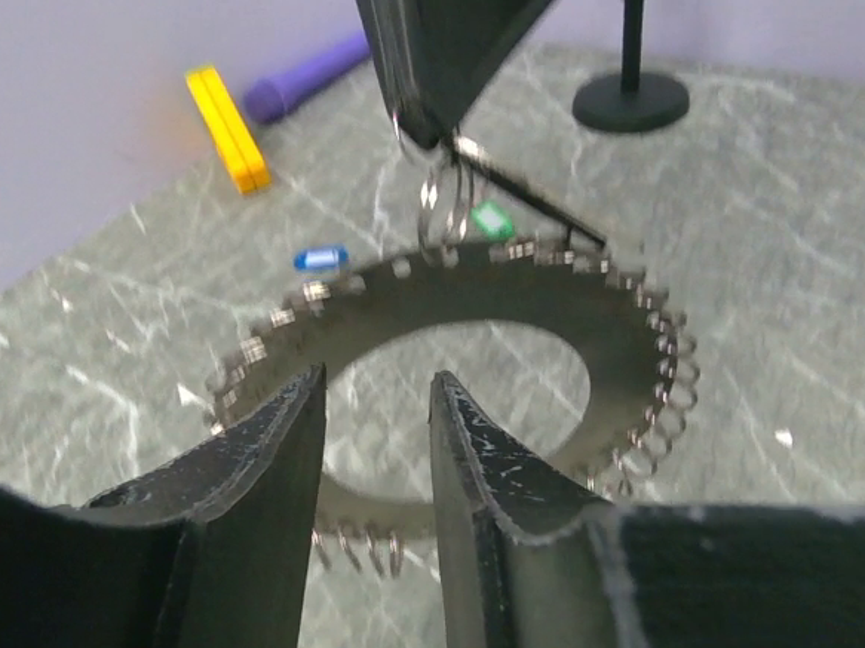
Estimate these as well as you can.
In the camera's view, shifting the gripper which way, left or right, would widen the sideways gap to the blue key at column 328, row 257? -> Right
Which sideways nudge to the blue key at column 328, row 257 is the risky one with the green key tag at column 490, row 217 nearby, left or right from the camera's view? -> Right
